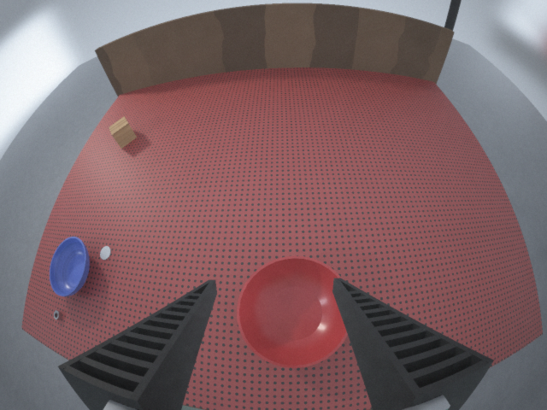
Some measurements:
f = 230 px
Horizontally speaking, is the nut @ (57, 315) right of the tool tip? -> No.
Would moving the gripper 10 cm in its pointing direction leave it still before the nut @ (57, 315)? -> No.
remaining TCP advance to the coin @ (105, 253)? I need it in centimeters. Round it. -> 16 cm.
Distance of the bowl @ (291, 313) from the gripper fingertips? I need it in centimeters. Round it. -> 14 cm.
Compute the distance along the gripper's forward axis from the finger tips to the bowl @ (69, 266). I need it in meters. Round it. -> 0.14 m.
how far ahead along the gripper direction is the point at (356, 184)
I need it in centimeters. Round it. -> 22 cm.
